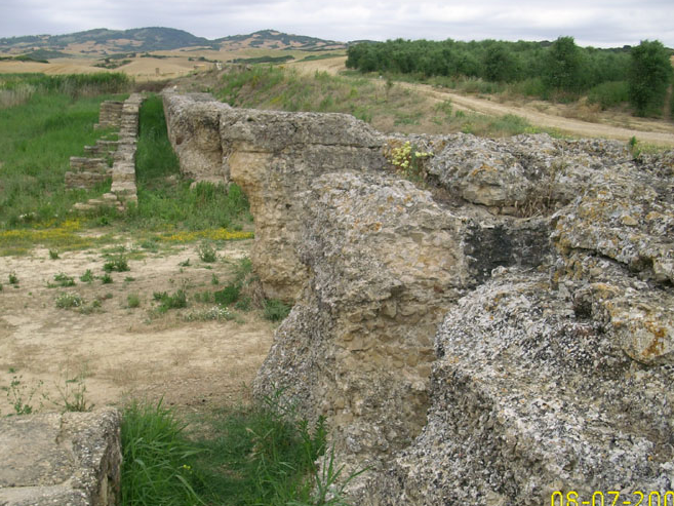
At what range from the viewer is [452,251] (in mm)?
3796

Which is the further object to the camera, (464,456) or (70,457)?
(70,457)

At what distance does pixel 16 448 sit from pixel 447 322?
2.45m

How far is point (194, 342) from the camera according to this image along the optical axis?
6680 mm

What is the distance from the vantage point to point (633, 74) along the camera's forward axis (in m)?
20.8

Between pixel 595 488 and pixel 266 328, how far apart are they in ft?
17.6

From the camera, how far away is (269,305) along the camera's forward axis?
7.66 m

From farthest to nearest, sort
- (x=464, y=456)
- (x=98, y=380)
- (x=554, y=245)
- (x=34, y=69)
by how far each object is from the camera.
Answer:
(x=34, y=69) > (x=98, y=380) > (x=554, y=245) > (x=464, y=456)

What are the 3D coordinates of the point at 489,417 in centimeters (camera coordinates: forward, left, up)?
(244, -61, -65)

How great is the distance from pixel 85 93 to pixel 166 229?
2079cm

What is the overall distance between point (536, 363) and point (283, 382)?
239 centimetres

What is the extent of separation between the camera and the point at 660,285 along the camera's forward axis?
2.56 metres

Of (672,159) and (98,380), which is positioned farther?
(98,380)

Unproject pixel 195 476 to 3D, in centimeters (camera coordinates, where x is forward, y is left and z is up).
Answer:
(389, 90, -142)

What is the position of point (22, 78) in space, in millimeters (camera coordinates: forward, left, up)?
(32092, 16225, 8974)

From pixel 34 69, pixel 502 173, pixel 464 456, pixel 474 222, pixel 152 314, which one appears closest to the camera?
pixel 464 456

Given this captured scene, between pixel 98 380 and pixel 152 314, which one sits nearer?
pixel 98 380

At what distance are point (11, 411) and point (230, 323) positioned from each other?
2612 millimetres

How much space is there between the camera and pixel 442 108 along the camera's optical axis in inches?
636

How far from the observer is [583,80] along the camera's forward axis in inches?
934

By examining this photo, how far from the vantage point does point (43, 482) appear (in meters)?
3.08

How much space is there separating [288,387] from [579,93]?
858 inches

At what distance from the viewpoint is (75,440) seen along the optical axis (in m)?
3.44
